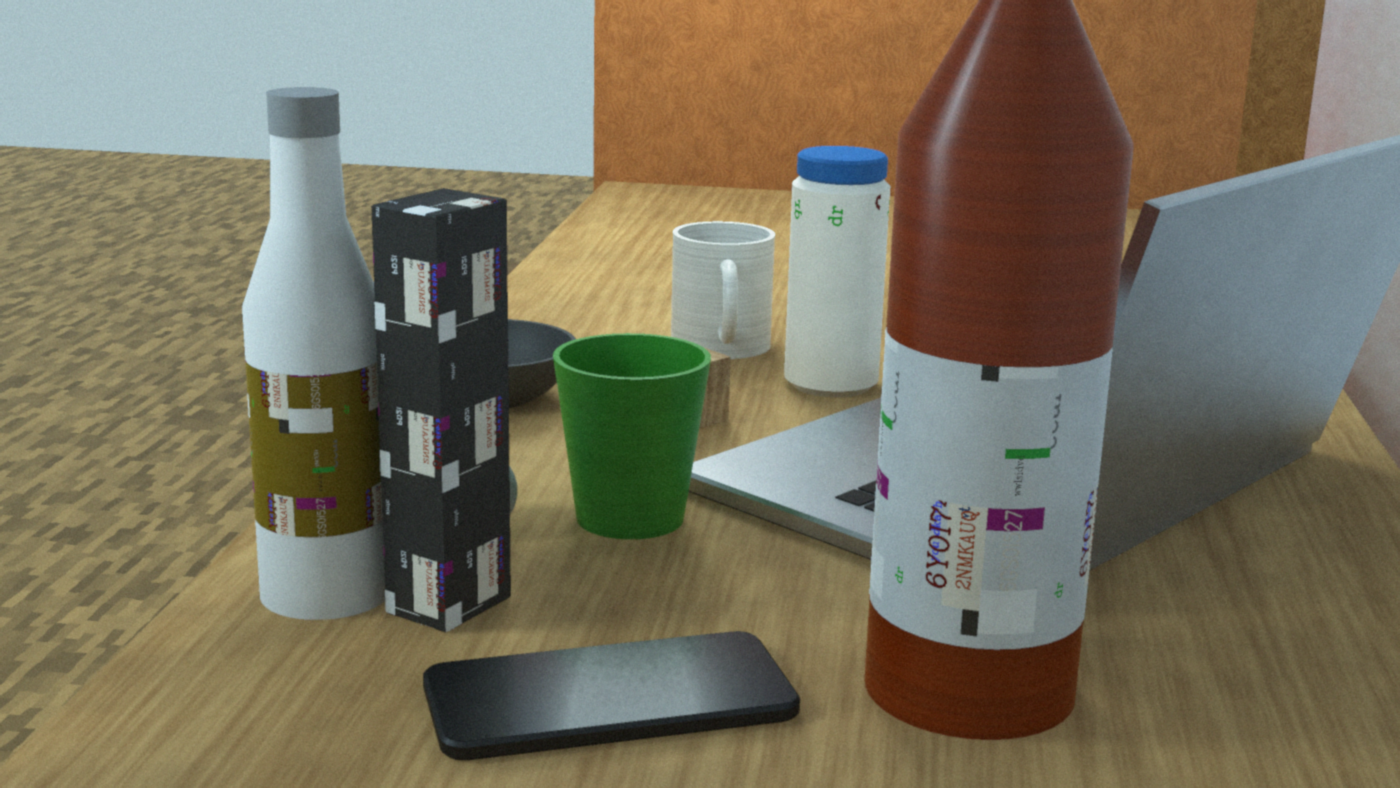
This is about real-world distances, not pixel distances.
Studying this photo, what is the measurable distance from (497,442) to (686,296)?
41.4 cm

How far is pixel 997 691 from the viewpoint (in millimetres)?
667

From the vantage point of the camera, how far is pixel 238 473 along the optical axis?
2.915 metres

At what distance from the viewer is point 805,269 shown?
1059mm

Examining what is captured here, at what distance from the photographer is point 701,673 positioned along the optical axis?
2.308 ft

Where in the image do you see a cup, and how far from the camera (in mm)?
(631, 429), 829 mm

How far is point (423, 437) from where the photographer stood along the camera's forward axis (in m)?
0.727

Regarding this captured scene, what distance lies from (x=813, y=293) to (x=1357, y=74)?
26.54 inches

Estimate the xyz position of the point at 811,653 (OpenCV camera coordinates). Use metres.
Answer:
(0.049, 0.113, 0.741)

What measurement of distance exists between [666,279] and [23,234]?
3668 millimetres

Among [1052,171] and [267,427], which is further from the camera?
[267,427]

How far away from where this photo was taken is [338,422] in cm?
73.5

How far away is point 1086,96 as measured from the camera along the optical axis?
611mm

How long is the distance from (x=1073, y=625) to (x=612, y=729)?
187mm

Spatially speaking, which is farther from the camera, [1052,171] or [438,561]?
[438,561]

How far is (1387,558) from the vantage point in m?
0.857

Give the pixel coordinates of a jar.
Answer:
(836, 270)

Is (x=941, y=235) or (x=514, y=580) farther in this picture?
(x=514, y=580)

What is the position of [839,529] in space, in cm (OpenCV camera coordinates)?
(7.0, 6.8, 84.8)
